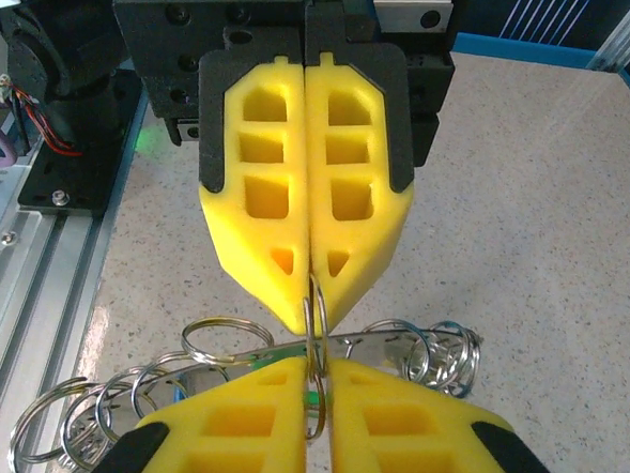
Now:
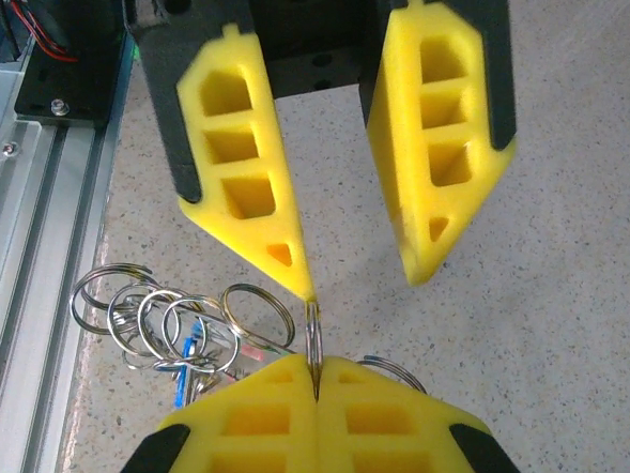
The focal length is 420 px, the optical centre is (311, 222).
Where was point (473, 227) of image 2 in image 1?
[467, 308]
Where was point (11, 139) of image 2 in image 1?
[11, 229]
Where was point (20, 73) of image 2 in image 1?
[28, 166]
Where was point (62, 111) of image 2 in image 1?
[62, 201]
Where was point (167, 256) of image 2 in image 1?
[153, 344]
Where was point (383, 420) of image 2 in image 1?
on the gripper
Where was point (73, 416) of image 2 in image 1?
out of view
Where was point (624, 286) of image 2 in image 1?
out of view
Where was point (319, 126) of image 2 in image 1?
hidden
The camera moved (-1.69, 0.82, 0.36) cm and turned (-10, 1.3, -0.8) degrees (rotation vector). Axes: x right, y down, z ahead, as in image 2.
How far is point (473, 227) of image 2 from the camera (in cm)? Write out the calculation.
In image 1: (467, 308)
Lens distortion: small
Corrected for the turn = (467, 308) rotated by (10, -1.3, 0.8) degrees = (453, 235)
Shift in x = 453 - 473 = -20 px
Pixels from centre = 453 - 311 = 142 px
Depth = (focal length * move right - pixels from centre * move ahead) / shift = (420 * (-1.69) - 142 * 0.36) / (-20) = (-709.8 - 51.12) / (-20) = -760.92 / (-20) = 38.0 cm
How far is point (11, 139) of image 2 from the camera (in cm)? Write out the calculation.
In image 1: (11, 229)
Lens distortion: small
Corrected for the turn = (11, 229) rotated by (10, -1.3, 0.8) degrees = (-7, 150)
Shift in x = -7 - 11 = -18 px
Pixels from centre = -7 - 311 = -318 px
Depth = (focal length * move right - pixels from centre * move ahead) / shift = (420 * (-1.69) - (-318) * 0.36) / (-18) = (-709.8 - (-114.48)) / (-18) = -595.32 / (-18) = 33.1 cm
